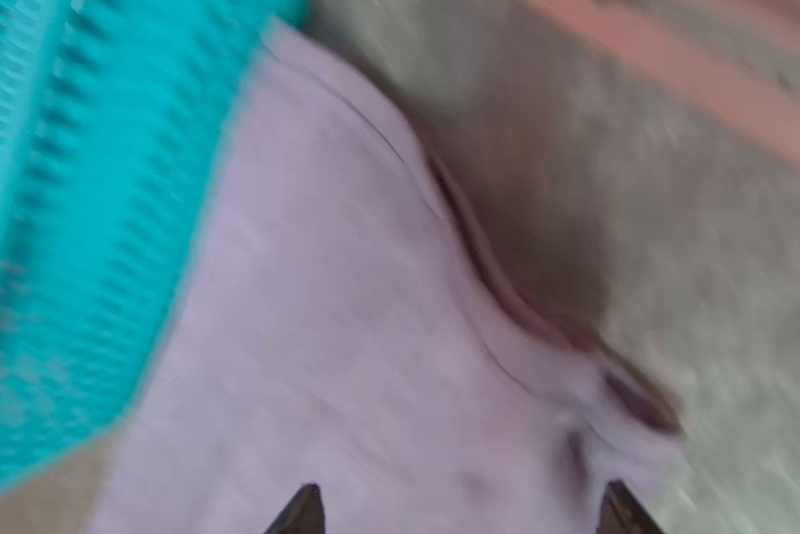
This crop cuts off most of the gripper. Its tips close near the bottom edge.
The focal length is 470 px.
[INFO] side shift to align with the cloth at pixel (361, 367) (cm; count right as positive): -4.2
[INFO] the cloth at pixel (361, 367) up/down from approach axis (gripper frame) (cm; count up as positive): -4.7
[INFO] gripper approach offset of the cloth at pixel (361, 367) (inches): 3.9
